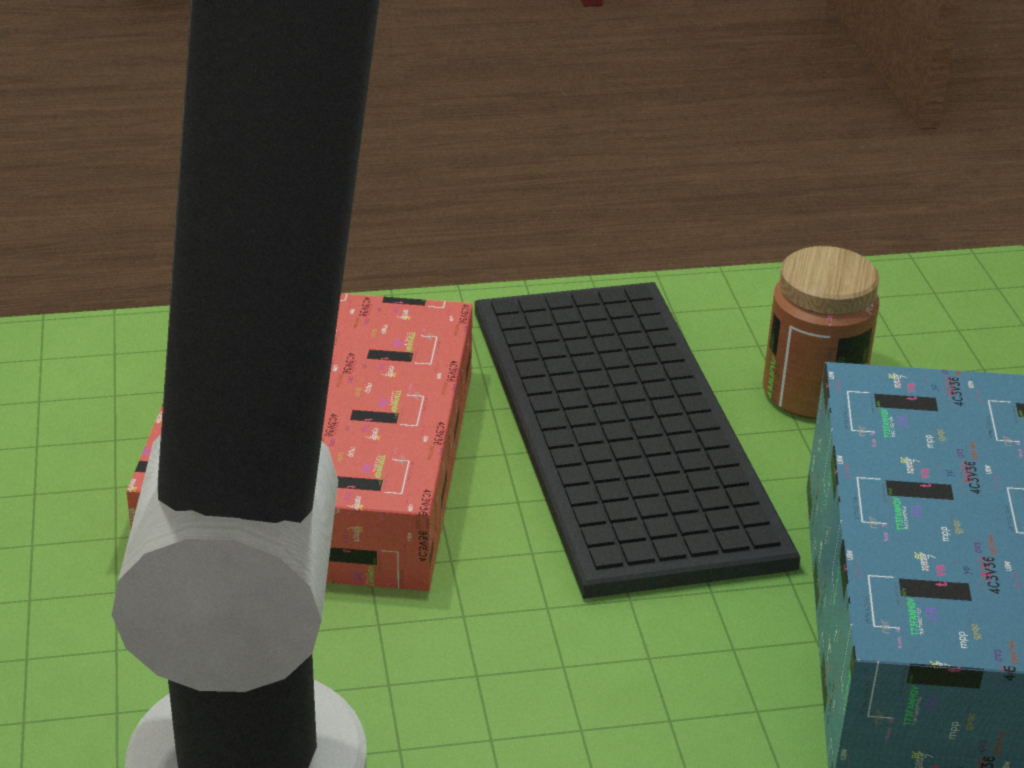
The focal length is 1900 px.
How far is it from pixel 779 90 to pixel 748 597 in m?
2.512

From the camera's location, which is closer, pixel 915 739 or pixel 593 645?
pixel 915 739

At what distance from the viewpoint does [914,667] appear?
914mm

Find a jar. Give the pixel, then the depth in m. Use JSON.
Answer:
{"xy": [818, 323], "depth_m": 1.187}

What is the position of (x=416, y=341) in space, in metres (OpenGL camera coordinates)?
(-0.060, 0.027, -1.194)

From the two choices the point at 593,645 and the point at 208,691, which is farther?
the point at 593,645

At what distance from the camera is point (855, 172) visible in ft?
10.650

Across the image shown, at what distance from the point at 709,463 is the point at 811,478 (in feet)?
0.209

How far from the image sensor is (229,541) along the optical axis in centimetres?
80.0

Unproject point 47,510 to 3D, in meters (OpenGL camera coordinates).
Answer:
(-0.278, -0.076, -1.140)

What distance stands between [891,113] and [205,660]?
9.125 ft

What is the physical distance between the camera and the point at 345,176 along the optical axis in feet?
2.415

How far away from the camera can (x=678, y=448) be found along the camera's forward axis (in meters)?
1.178

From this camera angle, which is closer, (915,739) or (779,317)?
(915,739)

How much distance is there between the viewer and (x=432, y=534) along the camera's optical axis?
108.1 centimetres

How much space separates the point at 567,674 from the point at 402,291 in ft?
1.300

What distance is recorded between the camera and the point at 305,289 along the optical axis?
753mm

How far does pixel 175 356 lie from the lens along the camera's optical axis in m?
0.783
